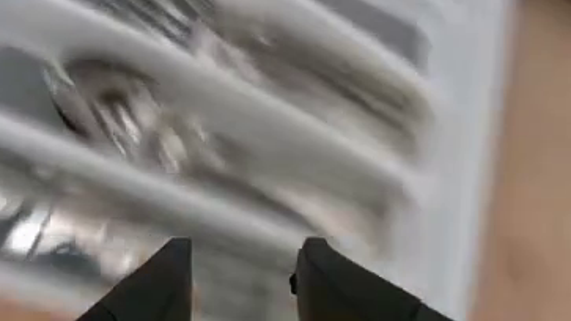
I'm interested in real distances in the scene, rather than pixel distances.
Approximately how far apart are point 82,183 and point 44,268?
39mm

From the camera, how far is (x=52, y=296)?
182 millimetres

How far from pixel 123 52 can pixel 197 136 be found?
0.050 metres

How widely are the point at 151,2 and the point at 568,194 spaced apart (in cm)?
30.4

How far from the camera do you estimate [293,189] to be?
0.859ft

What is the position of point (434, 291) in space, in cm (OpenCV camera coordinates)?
(7.3, 6.6, 26.8)

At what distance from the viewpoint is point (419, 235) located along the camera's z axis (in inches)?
11.42

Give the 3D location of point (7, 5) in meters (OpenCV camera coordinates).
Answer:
(-0.120, -0.067, 0.205)

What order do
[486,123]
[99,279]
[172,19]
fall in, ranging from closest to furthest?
1. [99,279]
2. [172,19]
3. [486,123]

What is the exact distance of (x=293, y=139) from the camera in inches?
10.36

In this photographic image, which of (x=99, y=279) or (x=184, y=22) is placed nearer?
(x=99, y=279)

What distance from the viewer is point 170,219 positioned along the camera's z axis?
22.7 centimetres

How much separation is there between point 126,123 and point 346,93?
0.442ft

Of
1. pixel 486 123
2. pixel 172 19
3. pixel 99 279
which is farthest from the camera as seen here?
pixel 486 123

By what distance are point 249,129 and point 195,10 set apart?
67 mm

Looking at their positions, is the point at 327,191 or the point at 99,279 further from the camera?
the point at 327,191

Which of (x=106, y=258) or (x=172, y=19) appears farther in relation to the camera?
(x=172, y=19)

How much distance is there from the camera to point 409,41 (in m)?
0.337

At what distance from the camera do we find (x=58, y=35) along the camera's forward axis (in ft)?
0.720

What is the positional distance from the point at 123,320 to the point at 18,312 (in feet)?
0.589

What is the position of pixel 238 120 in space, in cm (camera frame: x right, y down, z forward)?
(-2.4, -2.0, 25.2)

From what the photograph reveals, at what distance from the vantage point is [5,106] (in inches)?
8.67

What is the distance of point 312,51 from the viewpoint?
0.949 ft
